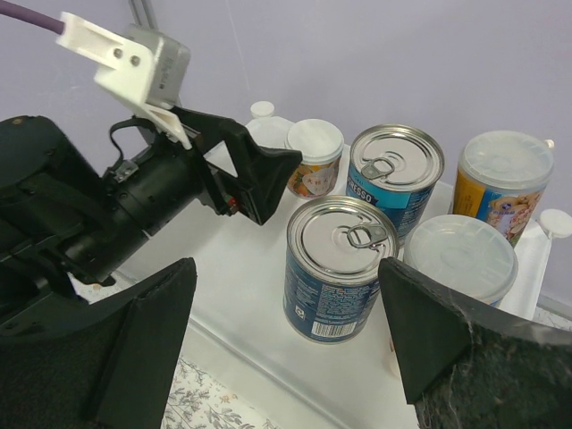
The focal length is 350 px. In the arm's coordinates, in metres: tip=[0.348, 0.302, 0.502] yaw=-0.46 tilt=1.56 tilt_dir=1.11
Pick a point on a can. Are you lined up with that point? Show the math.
Can: at (340, 237)
Spot straight below the gripper: (295, 380)
Offset right in the picture ≈ 0.038 m
Offset up in the picture ≈ 0.081 m
Picture right, in the arm's axes = (cos(yaw), sin(yaw)) = (cos(-0.46), sin(-0.46)) = (0.896, -0.444)
Picture up, in the arm's axes = (-sin(yaw), cos(yaw)) = (0.444, 0.896)
Move = offset right × picture right + offset up × picture up = 0.038 × (0.896, -0.444) + 0.081 × (0.444, 0.896) = (0.070, 0.056) m
Target = tip + move = (0.348, 0.302) + (0.070, 0.056) = (0.418, 0.358) m
Length of the move = √(0.070² + 0.056²) = 0.090 m
Lined up (within 0.02 m)? 0.090 ≥ 0.02, so no
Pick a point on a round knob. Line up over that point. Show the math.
Round knob: at (555, 221)
Spot straight below the gripper: (295, 380)
Offset right in the picture ≈ 0.286 m
Offset up in the picture ≈ 0.159 m
Picture right, in the arm's axes = (cos(yaw), sin(yaw)) = (cos(-0.46), sin(-0.46)) = (0.896, -0.444)
Picture up, in the arm's axes = (-sin(yaw), cos(yaw)) = (0.444, 0.896)
Move = offset right × picture right + offset up × picture up = 0.286 × (0.896, -0.444) + 0.159 × (0.444, 0.896) = (0.327, 0.015) m
Target = tip + move = (0.348, 0.302) + (0.327, 0.015) = (0.675, 0.317) m
Length of the move = √(0.327² + 0.015²) = 0.327 m
Lined up to begin with (within 0.02 m)? 0.327 ≥ 0.02, so no
